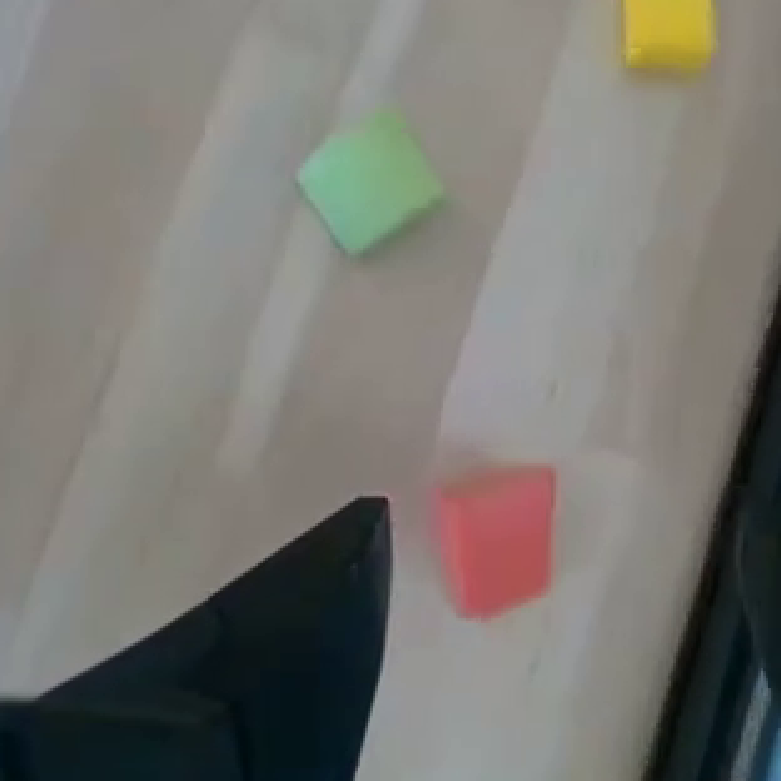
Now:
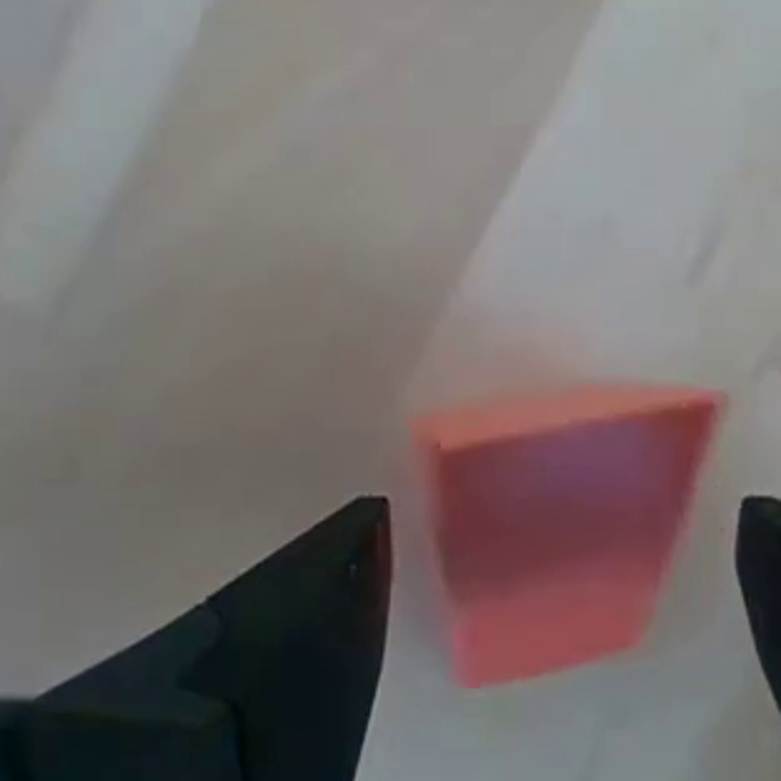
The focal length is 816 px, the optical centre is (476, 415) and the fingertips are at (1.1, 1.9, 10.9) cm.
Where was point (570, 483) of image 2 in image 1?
[499, 517]
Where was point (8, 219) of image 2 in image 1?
[239, 420]
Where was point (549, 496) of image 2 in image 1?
[491, 524]
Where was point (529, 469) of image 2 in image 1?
[482, 510]
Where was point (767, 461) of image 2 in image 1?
[592, 493]
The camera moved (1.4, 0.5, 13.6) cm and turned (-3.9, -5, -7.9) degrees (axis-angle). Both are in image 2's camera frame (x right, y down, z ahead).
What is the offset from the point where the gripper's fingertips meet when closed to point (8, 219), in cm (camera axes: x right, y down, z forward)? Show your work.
Match in image 1: (239, 420)
Lens distortion: small
With the camera's turn undone = (239, 420) rotated by (3.9, 5, 7.9) degrees = (319, 338)
Shift in x = 319 - 8 = 311 px
Pixels from centre = 319 - 476 = -157 px
Depth = (focal length * move right - pixels from centre * move ahead) / shift = (816 * 1.4 - (-157) * 13.6) / 311 = (1142.4 - (-2135.2)) / 311 = 3277.6 / 311 = 10.5 cm
Right of the camera = (x - centre x) * depth / focal length = (8 - 476) * 10.5 / 816 = -6.0 cm
Down from the camera = (y - centre y) * depth / focal length = (219 - 415) * 10.5 / 816 = -2.5 cm
Offset = (right, down, depth) - fingertips = (-6.0, -2.5, 10.5) - (1.1, 1.9, 10.9) = (-7.1, -4.4, -0.4) cm
Would closing now pinch that exact spot? no
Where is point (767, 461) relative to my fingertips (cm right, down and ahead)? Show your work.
Match in image 1: (592, 493)
Lens distortion: small
With the camera's turn undone = (592, 493) rotated by (3.9, 5, 7.9) degrees = (657, 458)
Shift in x = 657 - 767 = -110 px
Pixels from centre = 657 - 476 = 181 px
Depth = (focal length * move right - pixels from centre * move ahead) / shift = (816 * 1.4 - 181 * 13.6) / (-110) = (1142.4 - 2461.6) / (-110) = -1319.2 / (-110) = 12.0 cm
Right of the camera = (x - centre x) * depth / focal length = (767 - 476) * 12.0 / 816 = 4.3 cm
Down from the camera = (y - centre y) * depth / focal length = (461 - 415) * 12.0 / 816 = 0.7 cm
Offset = (right, down, depth) - fingertips = (4.3, 0.7, 12.0) - (1.1, 1.9, 10.9) = (3.2, -1.2, 1.1) cm
Would closing now pinch that exact spot? maybe
